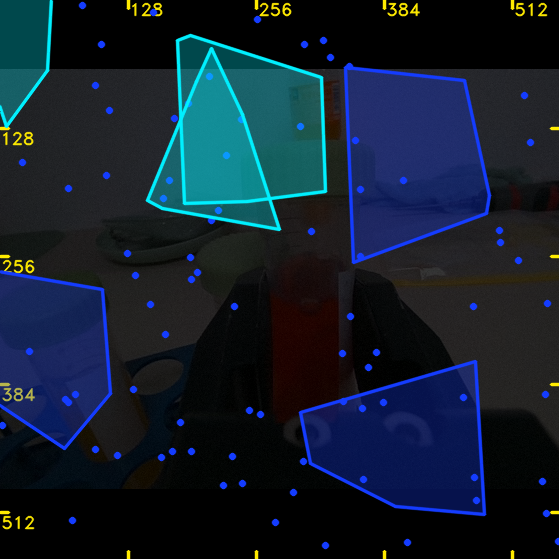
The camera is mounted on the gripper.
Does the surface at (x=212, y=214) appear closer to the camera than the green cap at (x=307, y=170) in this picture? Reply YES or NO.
NO.

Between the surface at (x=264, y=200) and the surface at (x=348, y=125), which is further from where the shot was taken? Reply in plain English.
The farther one is the surface at (x=348, y=125).

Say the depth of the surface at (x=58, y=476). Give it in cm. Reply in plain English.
The camera is 13.7 centimetres from the surface at (x=58, y=476).

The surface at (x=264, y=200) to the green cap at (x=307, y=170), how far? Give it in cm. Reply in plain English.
Around 1.2 centimetres.

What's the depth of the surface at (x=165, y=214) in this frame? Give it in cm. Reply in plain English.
The surface at (x=165, y=214) sits about 44.2 centimetres away.

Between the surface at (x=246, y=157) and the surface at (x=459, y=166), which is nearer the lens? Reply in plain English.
The surface at (x=246, y=157) is nearer the lens.

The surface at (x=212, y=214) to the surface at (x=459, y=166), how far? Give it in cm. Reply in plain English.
Looks like 37.5 centimetres.

